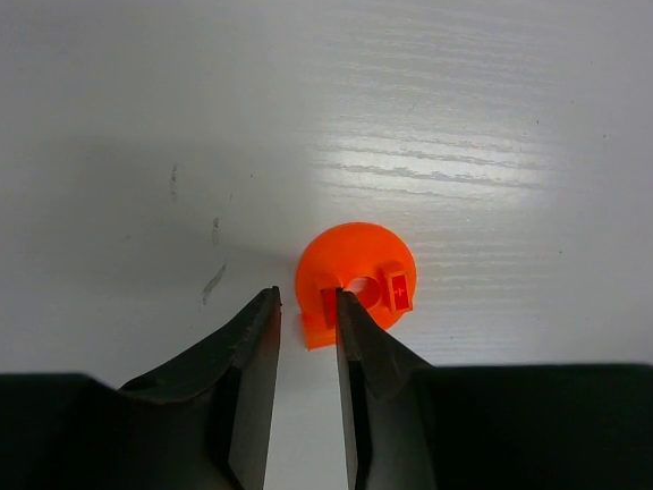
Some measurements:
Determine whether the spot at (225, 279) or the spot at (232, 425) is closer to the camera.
spot at (232, 425)
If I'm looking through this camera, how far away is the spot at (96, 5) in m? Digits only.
0.136
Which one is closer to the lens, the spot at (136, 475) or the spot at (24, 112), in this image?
spot at (136, 475)
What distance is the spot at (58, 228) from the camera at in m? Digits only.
0.151
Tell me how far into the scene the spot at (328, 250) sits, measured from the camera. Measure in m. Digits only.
0.163
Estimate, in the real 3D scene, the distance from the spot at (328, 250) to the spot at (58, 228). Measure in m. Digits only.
0.093
